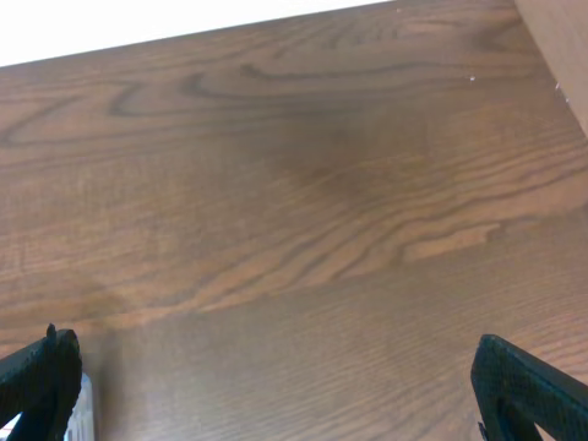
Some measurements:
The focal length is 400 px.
[request] Depth reading at point (248, 227)?
[reply] About 432 mm.
[request] need distance point (317, 213) to point (370, 403)
[reply] I'd say 199 mm.
[request] Which of the two, point (248, 164) or point (493, 50), is further from the camera?
[reply] It would be point (493, 50).
